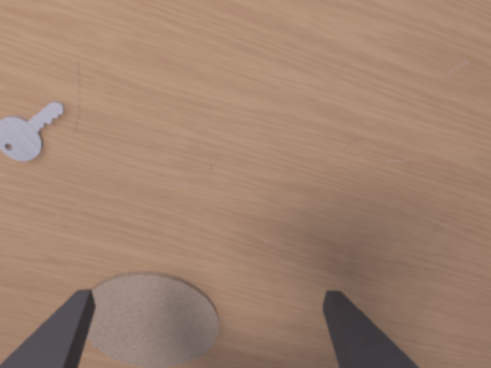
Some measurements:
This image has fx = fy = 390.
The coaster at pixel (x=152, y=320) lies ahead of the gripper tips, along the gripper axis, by 0.093 metres.
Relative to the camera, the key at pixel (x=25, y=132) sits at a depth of 0.196 metres.
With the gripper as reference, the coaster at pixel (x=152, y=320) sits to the left.
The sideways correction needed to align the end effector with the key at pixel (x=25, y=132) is 0.093 metres to the left.
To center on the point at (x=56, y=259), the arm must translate left.
